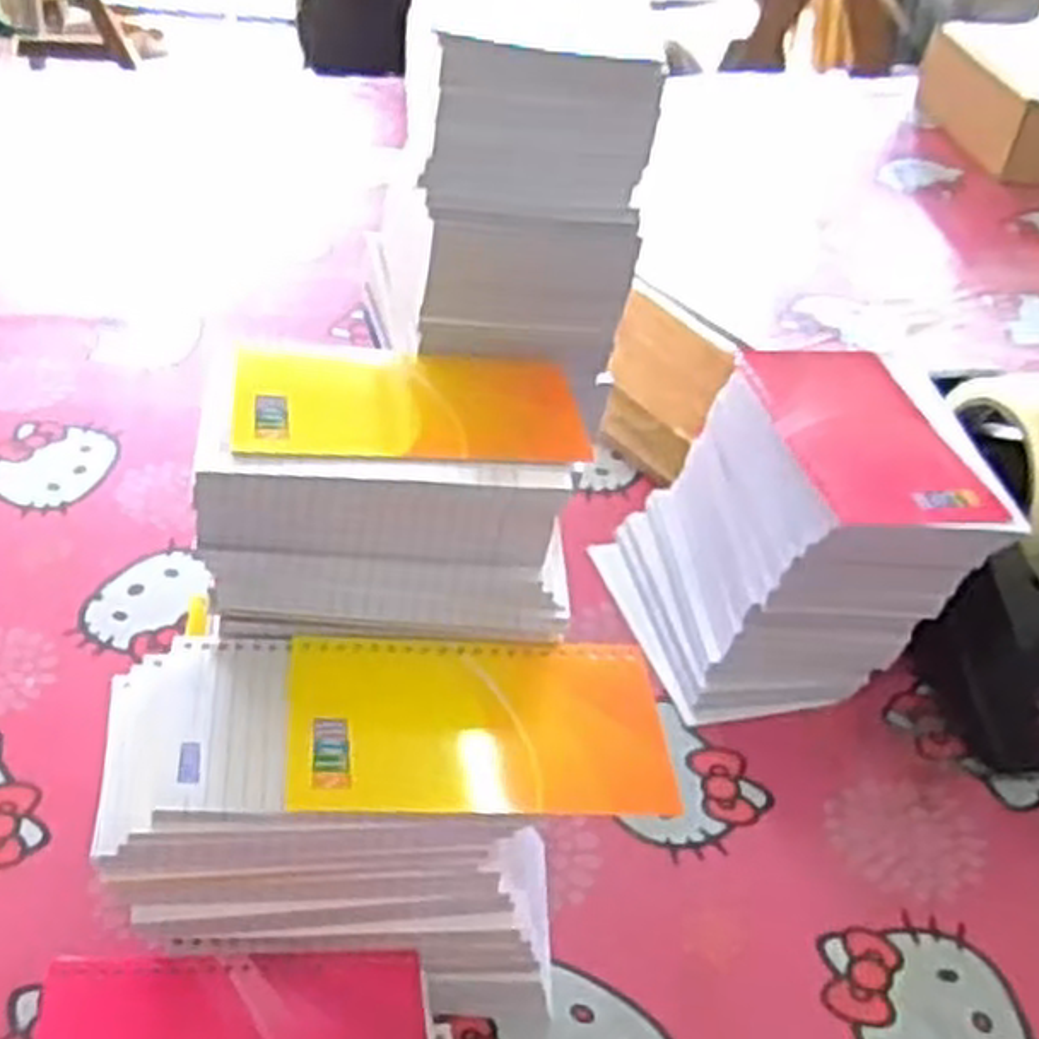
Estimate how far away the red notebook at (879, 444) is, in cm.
55.3
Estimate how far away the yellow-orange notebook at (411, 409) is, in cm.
44.8
